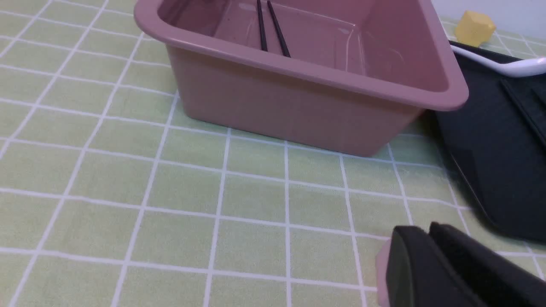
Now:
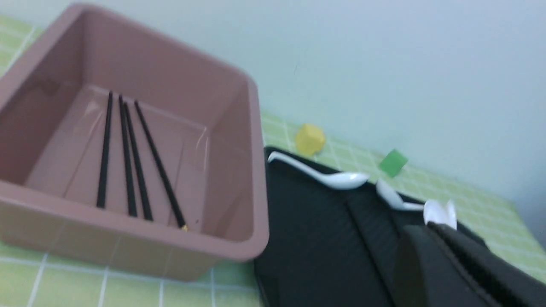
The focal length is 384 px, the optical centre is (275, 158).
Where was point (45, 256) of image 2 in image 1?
[229, 130]
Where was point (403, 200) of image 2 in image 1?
out of view
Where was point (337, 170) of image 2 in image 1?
[515, 58]
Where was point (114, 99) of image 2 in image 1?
[263, 2]
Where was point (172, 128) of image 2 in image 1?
[321, 23]
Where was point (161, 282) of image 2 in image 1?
[340, 156]
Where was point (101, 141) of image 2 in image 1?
[258, 36]
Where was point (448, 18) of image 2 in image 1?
out of view
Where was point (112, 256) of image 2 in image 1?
[293, 123]
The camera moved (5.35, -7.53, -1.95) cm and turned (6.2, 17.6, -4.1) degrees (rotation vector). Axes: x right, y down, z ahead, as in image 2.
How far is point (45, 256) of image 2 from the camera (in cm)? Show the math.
Match in image 1: (229, 130)
Lens distortion: small
Corrected for the turn = (229, 130) rotated by (-6.2, -17.6, 4.1) degrees = (102, 163)
Disparity in y = 163 - 256 = -93 px
Pixels from centre = 163 - 158 = 5 px
Depth = (focal length · move down - pixels from centre · move ahead) / disparity = (384 · (-7.53) - 5 · (-1.95)) / (-93) = (-2891.52 - (-9.75)) / (-93) = -2881.77 / (-93) = 31.0 cm
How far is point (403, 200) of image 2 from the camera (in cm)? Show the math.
Match in image 1: out of view, so can't triangulate
Depth by eye ≈ 65.7 cm
